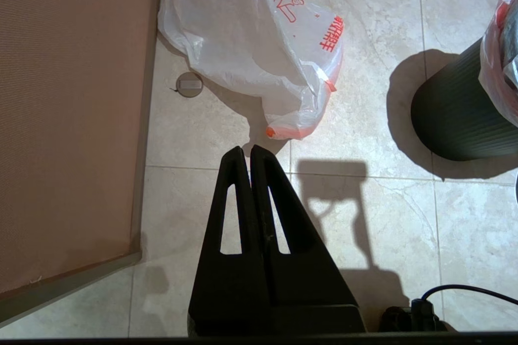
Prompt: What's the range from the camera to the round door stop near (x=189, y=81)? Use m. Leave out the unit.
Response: 0.714

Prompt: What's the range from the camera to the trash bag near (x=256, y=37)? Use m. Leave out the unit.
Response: 0.562

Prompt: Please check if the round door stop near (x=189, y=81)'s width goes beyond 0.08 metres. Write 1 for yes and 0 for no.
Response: 0

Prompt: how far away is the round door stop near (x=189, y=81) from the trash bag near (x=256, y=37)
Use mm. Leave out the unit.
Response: 204

